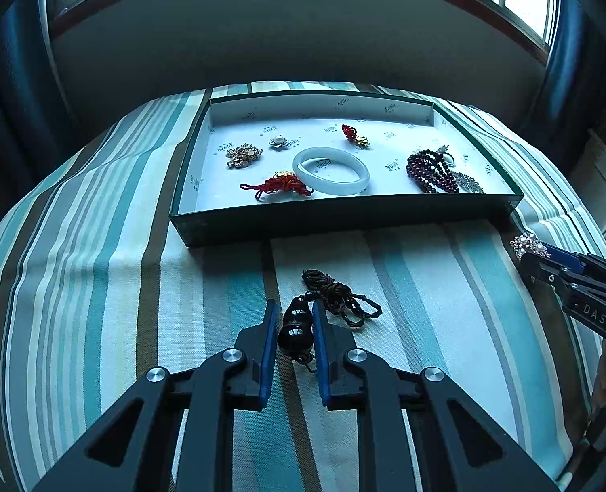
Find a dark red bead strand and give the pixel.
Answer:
(431,172)

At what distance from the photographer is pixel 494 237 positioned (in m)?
0.19

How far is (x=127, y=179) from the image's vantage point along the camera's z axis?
0.22 meters

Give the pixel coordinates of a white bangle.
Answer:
[330,172]

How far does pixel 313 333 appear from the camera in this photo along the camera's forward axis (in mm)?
99

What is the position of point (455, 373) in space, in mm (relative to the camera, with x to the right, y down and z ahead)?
(99, 81, 122)

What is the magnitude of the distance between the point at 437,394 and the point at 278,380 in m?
0.09

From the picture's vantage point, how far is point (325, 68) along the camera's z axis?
468 mm

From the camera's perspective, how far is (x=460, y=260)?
17.3cm

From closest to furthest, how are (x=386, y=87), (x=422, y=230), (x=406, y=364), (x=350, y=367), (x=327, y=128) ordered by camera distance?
1. (x=350, y=367)
2. (x=406, y=364)
3. (x=422, y=230)
4. (x=327, y=128)
5. (x=386, y=87)

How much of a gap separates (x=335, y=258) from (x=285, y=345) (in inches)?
3.16

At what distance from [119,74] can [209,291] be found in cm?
72.5

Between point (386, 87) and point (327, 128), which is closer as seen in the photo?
point (327, 128)

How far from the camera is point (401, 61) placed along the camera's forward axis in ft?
1.55

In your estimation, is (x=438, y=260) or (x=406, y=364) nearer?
(x=406, y=364)

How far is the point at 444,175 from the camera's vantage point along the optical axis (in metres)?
0.23

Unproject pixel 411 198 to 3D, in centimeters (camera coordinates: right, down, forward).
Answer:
(7.8, -3.4, 16.3)

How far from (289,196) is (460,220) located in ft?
0.53

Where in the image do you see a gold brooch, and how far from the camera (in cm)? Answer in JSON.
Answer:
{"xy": [244, 155], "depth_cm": 22.4}

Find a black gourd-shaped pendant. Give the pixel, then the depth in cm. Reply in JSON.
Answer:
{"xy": [294, 329], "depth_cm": 10.6}

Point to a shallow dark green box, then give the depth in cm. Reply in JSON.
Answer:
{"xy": [336, 218], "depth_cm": 17.0}

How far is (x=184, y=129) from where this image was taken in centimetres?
31.2
